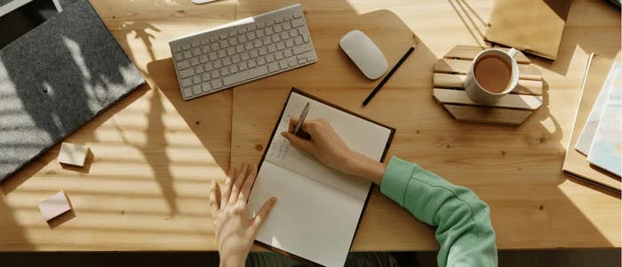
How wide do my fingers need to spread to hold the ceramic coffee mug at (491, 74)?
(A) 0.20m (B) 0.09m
B
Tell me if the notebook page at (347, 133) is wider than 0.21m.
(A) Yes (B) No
B
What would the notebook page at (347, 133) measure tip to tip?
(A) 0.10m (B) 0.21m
B
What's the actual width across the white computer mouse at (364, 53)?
0.06m.
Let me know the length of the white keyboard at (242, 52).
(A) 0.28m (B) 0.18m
A
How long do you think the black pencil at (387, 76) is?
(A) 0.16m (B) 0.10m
A
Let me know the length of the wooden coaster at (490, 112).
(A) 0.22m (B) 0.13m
A
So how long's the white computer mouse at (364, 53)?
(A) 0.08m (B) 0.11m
B
